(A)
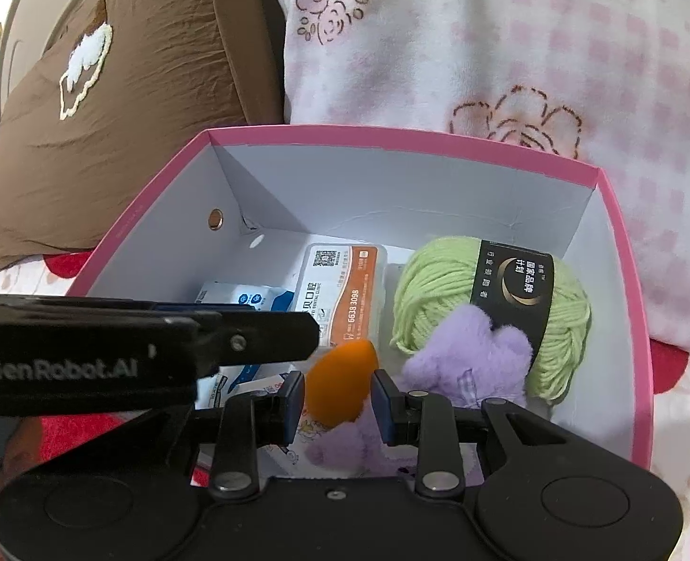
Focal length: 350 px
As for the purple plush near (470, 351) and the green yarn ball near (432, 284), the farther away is the green yarn ball.
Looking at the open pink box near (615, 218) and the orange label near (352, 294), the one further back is the orange label.
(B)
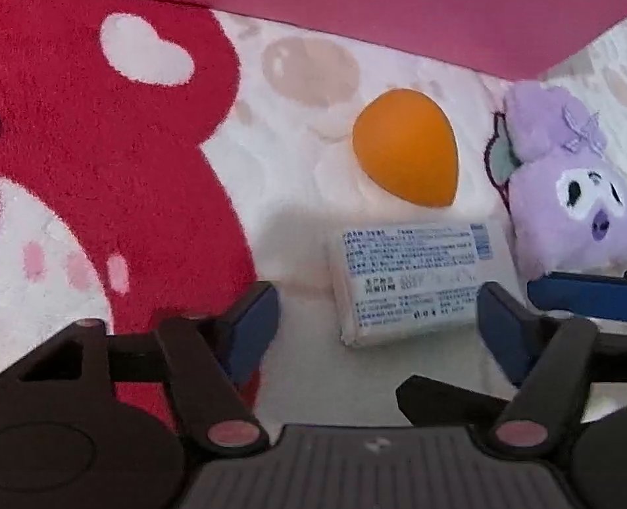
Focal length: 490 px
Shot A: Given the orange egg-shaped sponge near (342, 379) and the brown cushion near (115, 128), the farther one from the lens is the brown cushion.
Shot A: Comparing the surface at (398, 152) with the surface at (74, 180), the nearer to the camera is the surface at (398, 152).
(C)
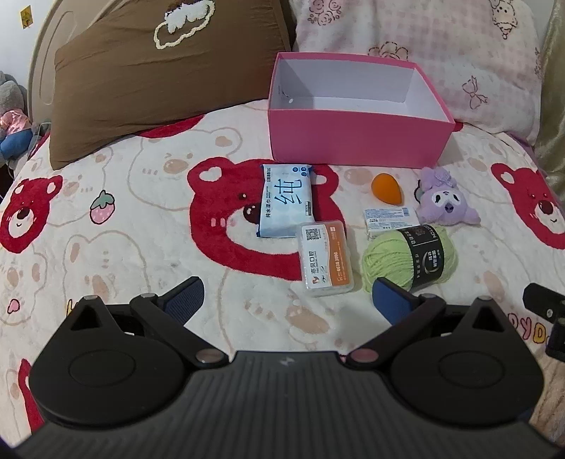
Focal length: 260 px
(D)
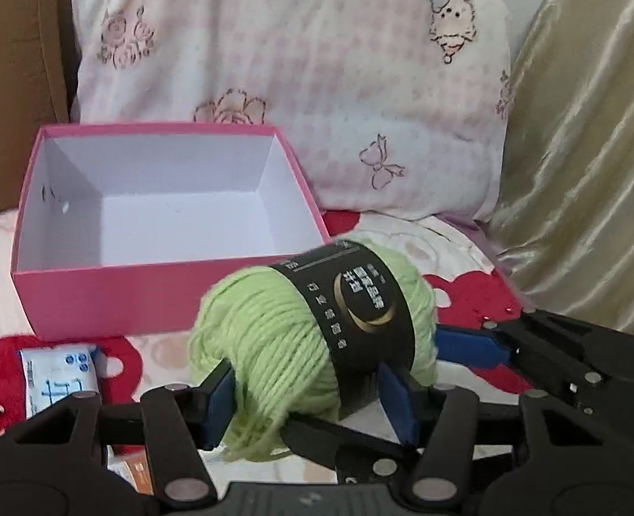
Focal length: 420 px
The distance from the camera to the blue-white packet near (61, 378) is 31 cm.
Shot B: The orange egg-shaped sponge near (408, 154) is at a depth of 18 cm.
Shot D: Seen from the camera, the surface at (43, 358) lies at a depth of 31 cm.
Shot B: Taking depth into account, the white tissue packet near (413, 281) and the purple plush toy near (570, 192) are 10 cm apart.
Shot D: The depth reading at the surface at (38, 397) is 29 cm.
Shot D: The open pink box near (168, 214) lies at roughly 50 cm from the camera.
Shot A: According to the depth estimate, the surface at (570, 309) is 16 cm from the camera.
